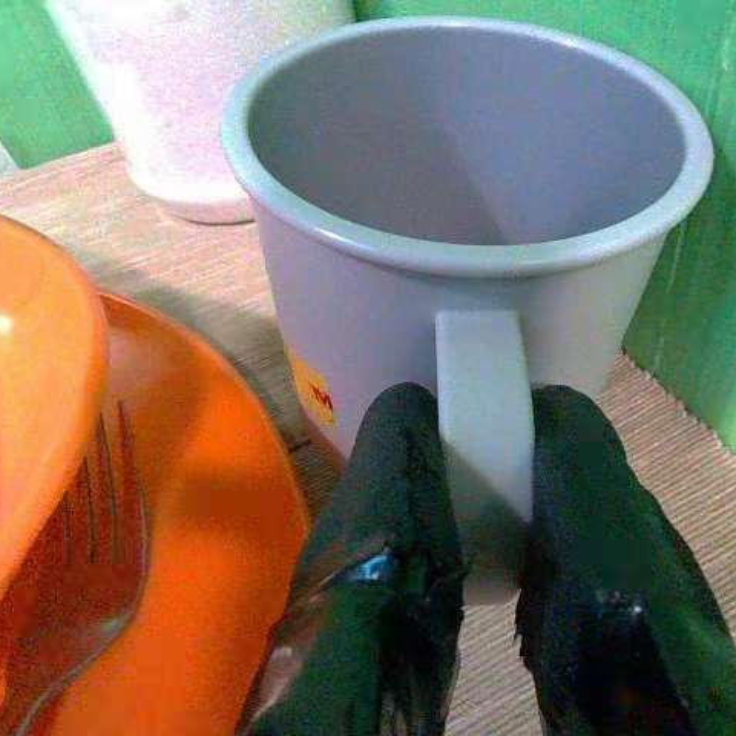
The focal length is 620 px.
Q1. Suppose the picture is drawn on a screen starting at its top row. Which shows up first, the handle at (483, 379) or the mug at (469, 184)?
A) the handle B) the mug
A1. B)

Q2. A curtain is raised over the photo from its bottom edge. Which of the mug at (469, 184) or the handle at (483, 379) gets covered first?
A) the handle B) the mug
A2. A)

